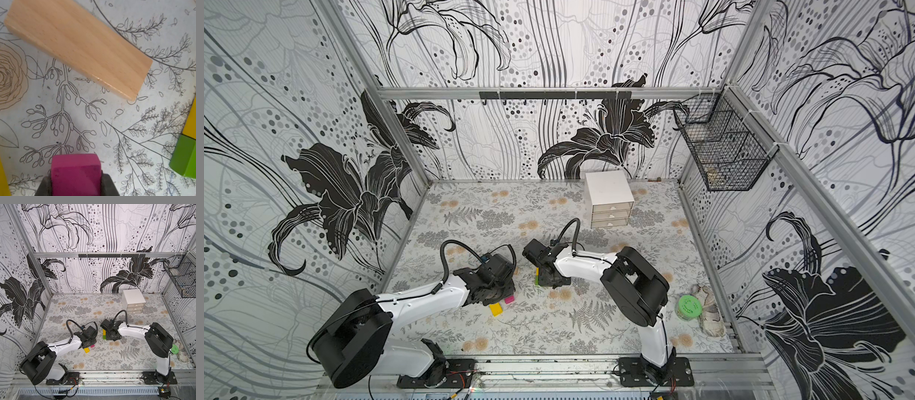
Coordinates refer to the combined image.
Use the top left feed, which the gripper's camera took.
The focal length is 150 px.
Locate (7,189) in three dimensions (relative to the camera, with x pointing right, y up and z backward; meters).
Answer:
(-0.060, -0.056, -0.092)

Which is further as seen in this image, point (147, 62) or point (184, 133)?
point (184, 133)

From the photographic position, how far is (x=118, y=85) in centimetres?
10.1

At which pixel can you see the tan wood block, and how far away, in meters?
[75, 36], 0.085 meters

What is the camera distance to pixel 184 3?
0.13 meters

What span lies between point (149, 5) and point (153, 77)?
1.99 inches

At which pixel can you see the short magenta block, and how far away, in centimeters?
[75, 191], 8.5 centimeters

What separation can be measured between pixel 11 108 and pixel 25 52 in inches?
1.35

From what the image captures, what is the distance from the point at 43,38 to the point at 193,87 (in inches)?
5.37

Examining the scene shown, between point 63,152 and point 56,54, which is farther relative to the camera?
point 63,152

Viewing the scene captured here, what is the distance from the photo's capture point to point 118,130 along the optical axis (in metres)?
0.12

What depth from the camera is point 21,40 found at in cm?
8.4

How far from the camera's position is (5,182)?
0.09 metres

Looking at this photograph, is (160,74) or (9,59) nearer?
(9,59)

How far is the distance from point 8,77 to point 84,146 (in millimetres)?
70

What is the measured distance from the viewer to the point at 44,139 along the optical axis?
0.327 feet

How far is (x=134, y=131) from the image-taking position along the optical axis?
5.14 inches

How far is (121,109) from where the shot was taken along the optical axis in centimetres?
12.3

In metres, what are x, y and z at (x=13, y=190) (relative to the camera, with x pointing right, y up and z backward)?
(-0.058, -0.060, -0.096)
